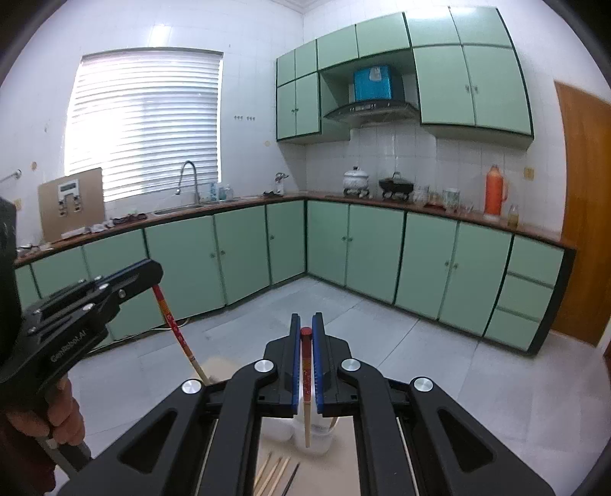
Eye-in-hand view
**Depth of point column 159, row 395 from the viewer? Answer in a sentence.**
Along the camera's viewing axis, point column 159, row 395 is 87.8 centimetres out.

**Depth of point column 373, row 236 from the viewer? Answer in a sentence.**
Along the camera's viewing axis, point column 373, row 236 is 166.1 centimetres out.

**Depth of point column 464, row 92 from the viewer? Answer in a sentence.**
Along the camera's viewing axis, point column 464, row 92 is 90.8 centimetres out.

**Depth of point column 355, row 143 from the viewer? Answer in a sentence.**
Along the camera's viewing axis, point column 355, row 143 is 212.2 centimetres out.

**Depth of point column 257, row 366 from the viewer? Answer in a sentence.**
Along the camera's viewing axis, point column 257, row 366 is 7.7 centimetres out.

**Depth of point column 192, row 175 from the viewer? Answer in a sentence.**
Along the camera's viewing axis, point column 192, row 175 is 178.4 centimetres out.

